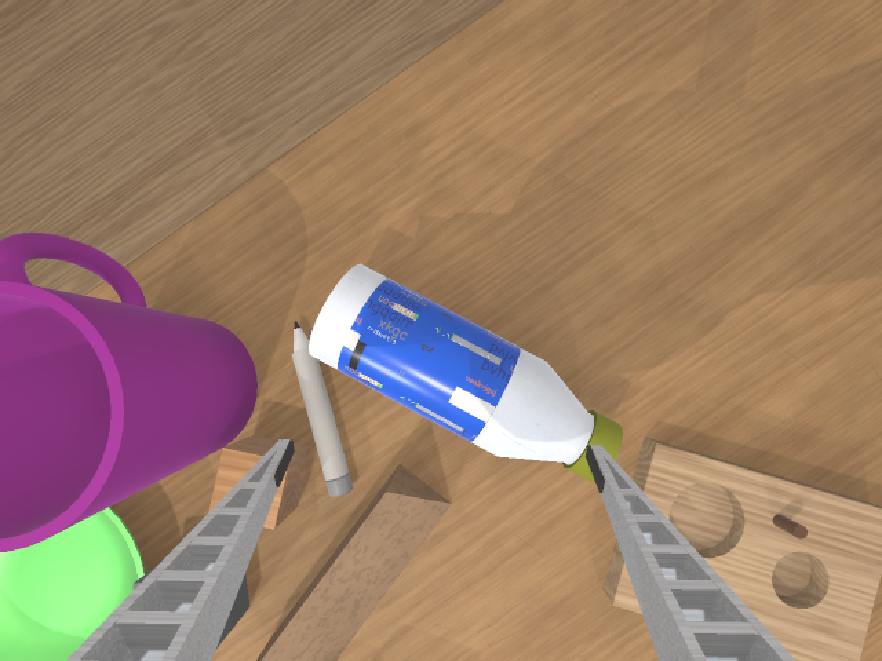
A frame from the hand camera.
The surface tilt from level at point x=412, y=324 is 26°.
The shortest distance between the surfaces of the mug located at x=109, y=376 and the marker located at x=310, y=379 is 2.3 centimeters.
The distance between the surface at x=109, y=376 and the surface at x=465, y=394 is 12.4 centimeters.
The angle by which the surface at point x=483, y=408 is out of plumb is 74°.
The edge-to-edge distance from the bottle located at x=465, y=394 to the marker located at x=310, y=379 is 0.8 centimeters.
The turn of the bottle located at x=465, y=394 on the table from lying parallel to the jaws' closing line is 27°.
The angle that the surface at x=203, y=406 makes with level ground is 88°.
